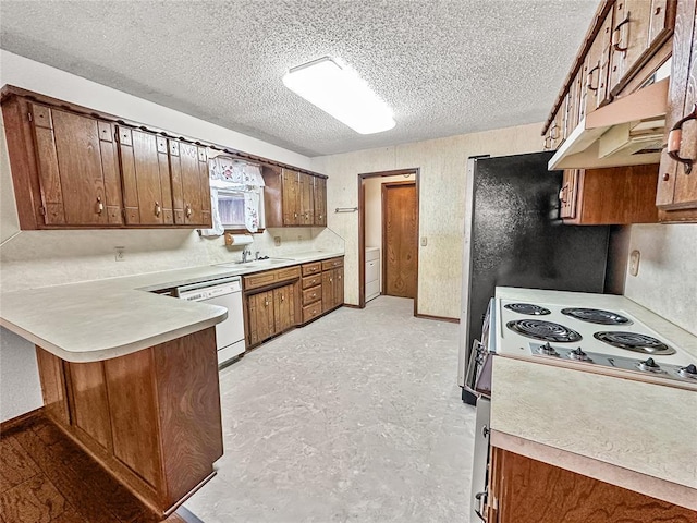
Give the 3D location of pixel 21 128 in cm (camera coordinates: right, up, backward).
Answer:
(-199, 81, -174)

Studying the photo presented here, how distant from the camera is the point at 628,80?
104cm

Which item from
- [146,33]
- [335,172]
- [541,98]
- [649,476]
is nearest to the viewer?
[649,476]

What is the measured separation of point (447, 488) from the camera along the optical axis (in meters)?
1.47

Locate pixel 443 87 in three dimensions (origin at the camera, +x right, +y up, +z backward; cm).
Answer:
(79, 144, -238)

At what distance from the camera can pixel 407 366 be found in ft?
9.00

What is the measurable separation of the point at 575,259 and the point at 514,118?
205 centimetres

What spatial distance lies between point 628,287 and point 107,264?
3.67 meters

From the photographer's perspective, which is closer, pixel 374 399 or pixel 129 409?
pixel 129 409

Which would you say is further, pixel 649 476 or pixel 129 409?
pixel 129 409

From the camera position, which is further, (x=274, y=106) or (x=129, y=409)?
(x=274, y=106)

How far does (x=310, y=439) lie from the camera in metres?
1.81

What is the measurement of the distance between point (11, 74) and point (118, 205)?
94 centimetres

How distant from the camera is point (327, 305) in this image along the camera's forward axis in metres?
4.34

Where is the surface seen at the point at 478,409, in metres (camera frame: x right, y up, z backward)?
(0.55, -0.63, -1.21)

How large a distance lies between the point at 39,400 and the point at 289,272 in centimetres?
225

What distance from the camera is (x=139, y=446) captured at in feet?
4.43

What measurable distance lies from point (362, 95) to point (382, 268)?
12.0ft

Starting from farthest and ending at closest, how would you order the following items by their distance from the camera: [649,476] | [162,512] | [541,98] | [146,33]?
[541,98], [146,33], [162,512], [649,476]

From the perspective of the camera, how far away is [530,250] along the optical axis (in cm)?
190

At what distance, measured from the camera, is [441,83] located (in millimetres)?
2303

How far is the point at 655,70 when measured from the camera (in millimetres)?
860

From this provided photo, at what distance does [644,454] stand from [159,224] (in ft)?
9.69
